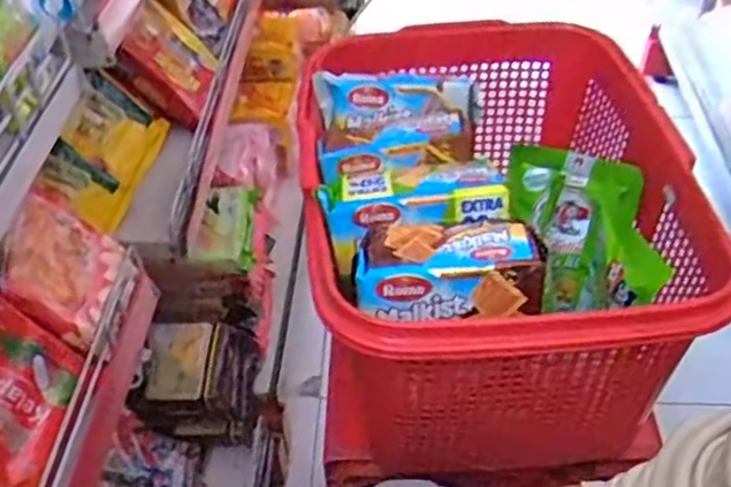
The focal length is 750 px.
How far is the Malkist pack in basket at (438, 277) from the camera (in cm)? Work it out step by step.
Opposite edges: (354, 274), (544, 269)
Actual size ~ 12.4 cm
Apparent size = sqrt((544 - 354)**2 + (274 - 269)**2) = 190 px
Depth = focal length * actual size / apparent size = 750 * 12.4 / 190 = 48.9 cm
